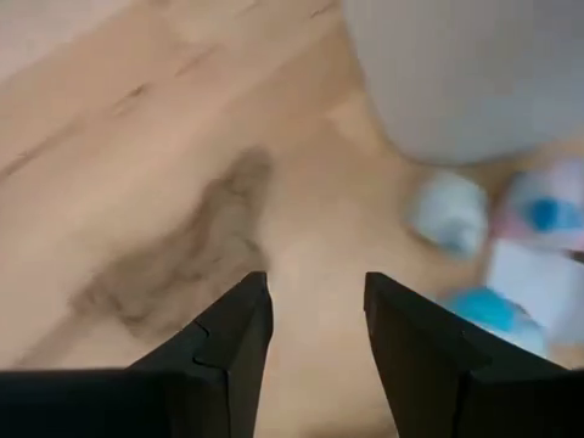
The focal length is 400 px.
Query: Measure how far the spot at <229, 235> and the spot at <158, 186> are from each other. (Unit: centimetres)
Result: 4.8 centimetres
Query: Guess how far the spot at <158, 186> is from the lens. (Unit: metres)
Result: 0.219 metres
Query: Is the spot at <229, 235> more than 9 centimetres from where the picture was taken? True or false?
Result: true
